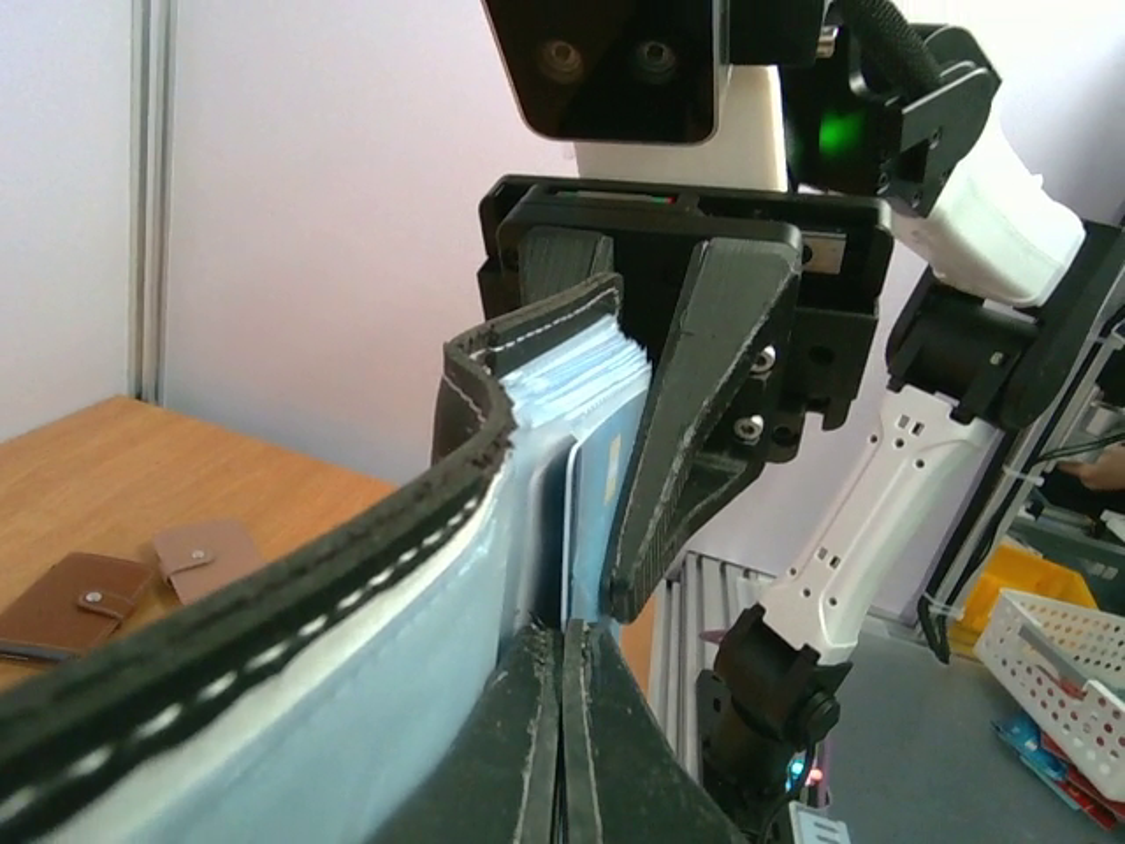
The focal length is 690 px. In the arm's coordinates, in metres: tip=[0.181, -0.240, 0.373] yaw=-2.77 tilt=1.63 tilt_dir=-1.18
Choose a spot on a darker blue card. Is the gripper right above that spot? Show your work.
Darker blue card: at (598, 502)
Going straight down, the gripper lands: below the picture
Offset right in the picture ~ 0.003 m
Offset up in the picture ~ 0.024 m
Picture right, in the arm's axes = (cos(yaw), sin(yaw)) = (cos(-2.77), sin(-2.77)) = (-0.932, -0.363)
Picture up, in the arm's axes = (-sin(yaw), cos(yaw)) = (0.363, -0.932)
Move = offset right * picture right + offset up * picture up = 0.003 * (-0.932, -0.363) + 0.024 * (0.363, -0.932) = (0.006, -0.023) m
Goal = tip + move = (0.181, -0.240) + (0.006, -0.023) = (0.187, -0.263) m
Length of the move = sqrt(0.006**2 + (-0.023)**2) = 0.024 m
Lined up (within 0.02 m)? 0.024 >= 0.02, so no
